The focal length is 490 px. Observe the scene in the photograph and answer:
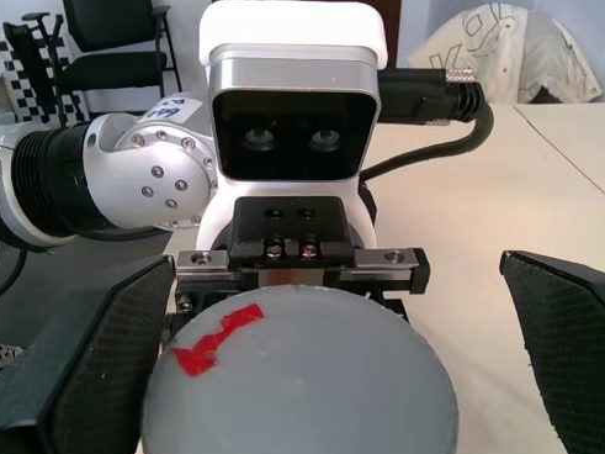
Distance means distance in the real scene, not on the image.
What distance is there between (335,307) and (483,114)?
0.096 metres

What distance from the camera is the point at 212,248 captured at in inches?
6.28

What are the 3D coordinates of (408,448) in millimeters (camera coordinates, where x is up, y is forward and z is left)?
(-31, 66, -15)

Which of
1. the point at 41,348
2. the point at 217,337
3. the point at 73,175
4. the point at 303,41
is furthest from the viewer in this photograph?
the point at 73,175

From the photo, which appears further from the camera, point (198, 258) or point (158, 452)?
point (198, 258)

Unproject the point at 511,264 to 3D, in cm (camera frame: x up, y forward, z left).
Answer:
(-0.8, 9.8, -4.2)

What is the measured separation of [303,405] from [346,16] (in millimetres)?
91

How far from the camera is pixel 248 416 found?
7.0 cm

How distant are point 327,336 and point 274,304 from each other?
1.2 centimetres

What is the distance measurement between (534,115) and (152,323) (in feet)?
2.133

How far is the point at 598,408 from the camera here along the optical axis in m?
0.069

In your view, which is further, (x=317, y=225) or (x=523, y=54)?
(x=523, y=54)

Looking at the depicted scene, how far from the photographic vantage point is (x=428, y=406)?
0.071m

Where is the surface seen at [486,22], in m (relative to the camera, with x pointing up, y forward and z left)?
(0.514, 1.226, -0.462)

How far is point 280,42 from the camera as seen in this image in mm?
115

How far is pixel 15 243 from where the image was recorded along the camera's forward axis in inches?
10.42

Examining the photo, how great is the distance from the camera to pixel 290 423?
6.9 cm

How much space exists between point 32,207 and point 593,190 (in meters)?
0.465

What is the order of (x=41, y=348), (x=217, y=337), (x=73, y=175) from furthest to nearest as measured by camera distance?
(x=73, y=175), (x=217, y=337), (x=41, y=348)

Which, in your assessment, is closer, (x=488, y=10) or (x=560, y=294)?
(x=560, y=294)

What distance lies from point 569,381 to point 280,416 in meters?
0.046

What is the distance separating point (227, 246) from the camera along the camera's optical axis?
0.493ft

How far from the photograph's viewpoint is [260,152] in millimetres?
136
